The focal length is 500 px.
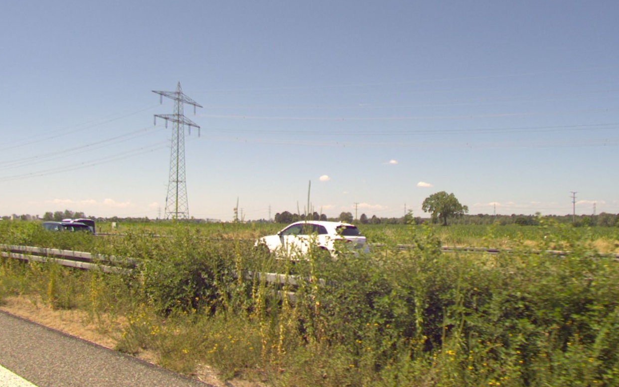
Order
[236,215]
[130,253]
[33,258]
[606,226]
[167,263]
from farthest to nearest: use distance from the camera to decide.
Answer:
1. [33,258]
2. [130,253]
3. [167,263]
4. [236,215]
5. [606,226]

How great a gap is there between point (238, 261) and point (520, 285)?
11.9 feet

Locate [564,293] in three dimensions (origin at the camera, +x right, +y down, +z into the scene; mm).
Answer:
(1892, 723, 3677)

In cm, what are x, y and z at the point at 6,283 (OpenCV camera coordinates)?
(-663, 191, 1078)

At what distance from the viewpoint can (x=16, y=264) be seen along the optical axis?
11449mm

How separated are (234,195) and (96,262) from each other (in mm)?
2877

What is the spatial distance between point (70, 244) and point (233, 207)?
471 cm

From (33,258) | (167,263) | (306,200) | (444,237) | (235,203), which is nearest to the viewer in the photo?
(444,237)

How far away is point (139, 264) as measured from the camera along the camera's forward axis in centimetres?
787

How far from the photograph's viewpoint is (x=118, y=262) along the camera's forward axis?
8.15m

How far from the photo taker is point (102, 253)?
896 cm

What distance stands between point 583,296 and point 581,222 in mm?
1199

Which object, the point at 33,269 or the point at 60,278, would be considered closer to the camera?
the point at 60,278

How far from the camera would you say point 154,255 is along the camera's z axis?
7800mm

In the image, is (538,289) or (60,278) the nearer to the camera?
(538,289)

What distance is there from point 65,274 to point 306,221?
20.9 ft

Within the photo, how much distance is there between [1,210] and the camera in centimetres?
5555

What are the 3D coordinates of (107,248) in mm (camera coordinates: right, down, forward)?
(-3743, 1000, 9184)

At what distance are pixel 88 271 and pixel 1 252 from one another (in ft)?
16.0

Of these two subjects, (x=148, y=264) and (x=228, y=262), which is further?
(x=148, y=264)

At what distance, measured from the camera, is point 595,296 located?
3591 mm

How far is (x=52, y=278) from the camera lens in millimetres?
10555

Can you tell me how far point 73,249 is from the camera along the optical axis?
999 centimetres
